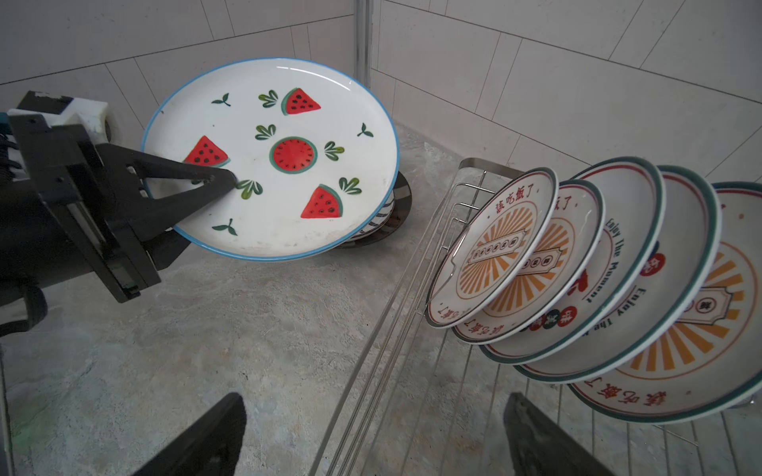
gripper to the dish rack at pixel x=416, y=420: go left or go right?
right
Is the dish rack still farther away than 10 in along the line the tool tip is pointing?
no
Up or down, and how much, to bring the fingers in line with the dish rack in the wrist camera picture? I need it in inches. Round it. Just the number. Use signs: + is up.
-7
